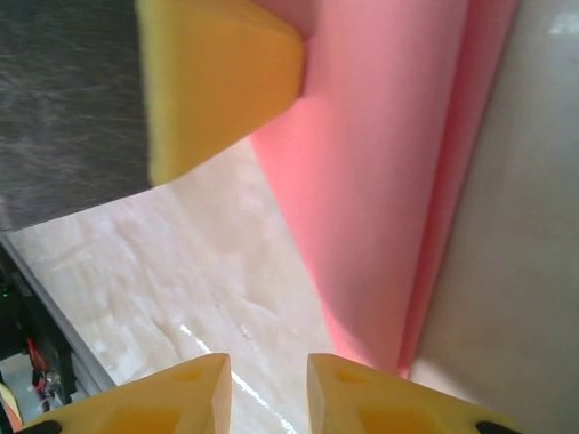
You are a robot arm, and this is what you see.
Operator: Estimate depth: the spot at pixel x=400, y=424.
Robot: 73 mm
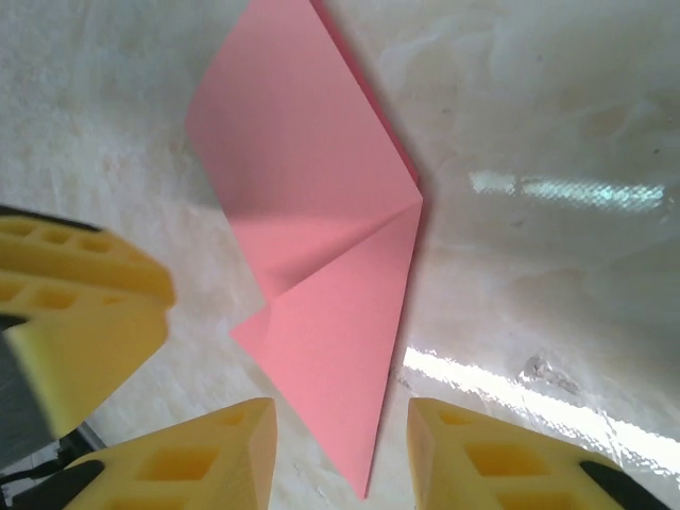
Operator: Estimate depth: the spot at pixel x=591, y=427.
Robot: 111 mm
